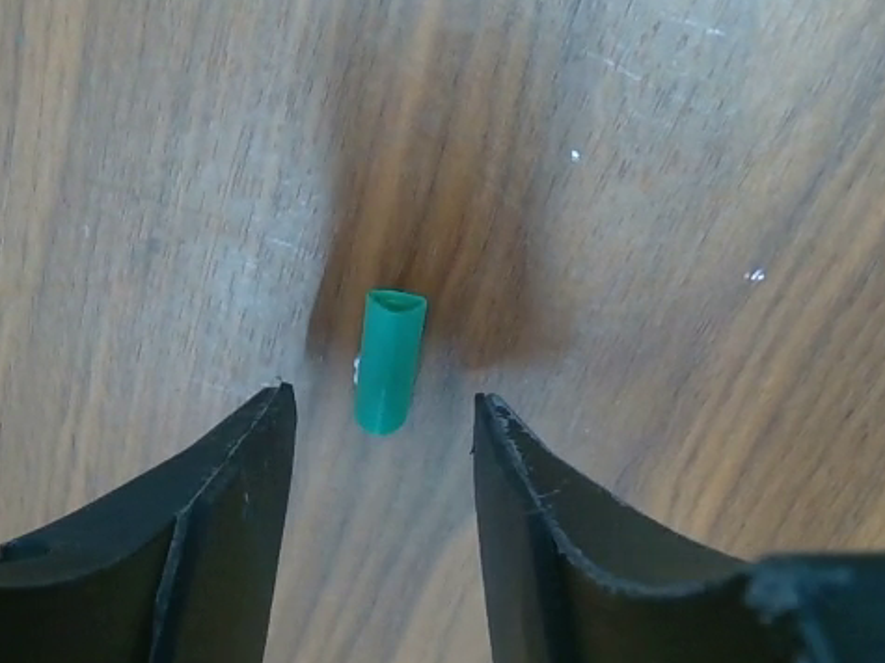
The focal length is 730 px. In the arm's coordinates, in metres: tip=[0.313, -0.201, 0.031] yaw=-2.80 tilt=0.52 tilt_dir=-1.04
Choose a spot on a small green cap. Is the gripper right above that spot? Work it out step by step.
Small green cap: at (395, 313)
Spot straight below the gripper: (387, 387)
Gap right in the image ≈ 0.002 m
Gap up in the image ≈ 0.018 m
Image right, in the arm's axes = (cos(yaw), sin(yaw)) = (cos(-2.80), sin(-2.80)) = (-0.942, -0.335)
Image up, in the arm's axes = (-sin(yaw), cos(yaw)) = (0.335, -0.942)
Move = gap right · image right + gap up · image up = 0.002 · (-0.942, -0.335) + 0.018 · (0.335, -0.942) = (0.004, -0.018) m
New position = tip + move = (0.313, -0.201) + (0.004, -0.018) = (0.317, -0.219) m
Length of the move = √(0.004² + (-0.018)²) = 0.018 m
Lined up (within 0.02 m)? 0.018 < 0.02, so yes
